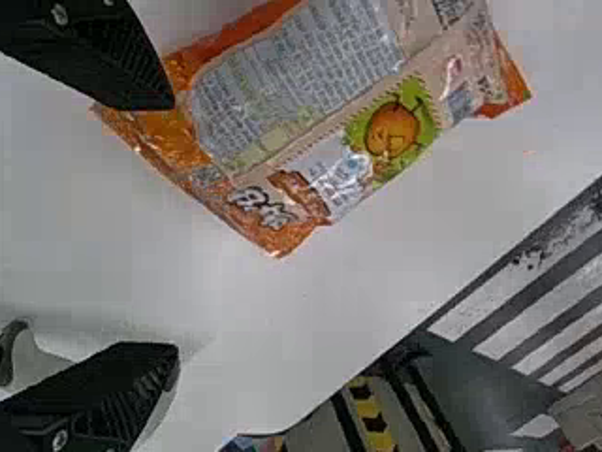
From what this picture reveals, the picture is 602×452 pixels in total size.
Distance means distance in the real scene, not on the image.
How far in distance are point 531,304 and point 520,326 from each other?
286 mm

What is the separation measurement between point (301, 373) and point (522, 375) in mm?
3991

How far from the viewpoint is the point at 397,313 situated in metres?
0.54

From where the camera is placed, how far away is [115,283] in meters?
0.34

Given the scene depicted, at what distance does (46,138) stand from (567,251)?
2.69 m

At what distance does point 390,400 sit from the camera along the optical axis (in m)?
2.37

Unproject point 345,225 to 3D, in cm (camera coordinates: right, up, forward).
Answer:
(4.3, 0.1, 39.1)

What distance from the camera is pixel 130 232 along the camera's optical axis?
1.036ft

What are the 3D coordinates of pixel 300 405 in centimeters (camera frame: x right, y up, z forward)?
(-0.1, -27.3, 62.0)

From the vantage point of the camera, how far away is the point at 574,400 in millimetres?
5232

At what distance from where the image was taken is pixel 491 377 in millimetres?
3433

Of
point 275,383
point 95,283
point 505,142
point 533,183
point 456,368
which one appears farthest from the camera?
point 456,368

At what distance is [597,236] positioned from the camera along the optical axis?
2.32 m

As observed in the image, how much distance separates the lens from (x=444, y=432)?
2.29m

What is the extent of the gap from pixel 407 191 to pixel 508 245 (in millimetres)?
223

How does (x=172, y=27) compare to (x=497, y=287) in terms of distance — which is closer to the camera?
(x=172, y=27)

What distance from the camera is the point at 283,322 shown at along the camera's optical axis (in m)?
0.46

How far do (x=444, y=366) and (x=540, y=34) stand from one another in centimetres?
291.9

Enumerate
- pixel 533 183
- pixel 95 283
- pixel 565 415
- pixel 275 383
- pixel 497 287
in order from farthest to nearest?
pixel 565 415 > pixel 497 287 > pixel 275 383 > pixel 533 183 > pixel 95 283

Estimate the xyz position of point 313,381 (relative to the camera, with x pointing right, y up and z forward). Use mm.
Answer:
(18, -221, 581)

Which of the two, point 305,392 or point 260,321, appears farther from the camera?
point 305,392

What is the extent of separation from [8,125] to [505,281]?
2.48 m
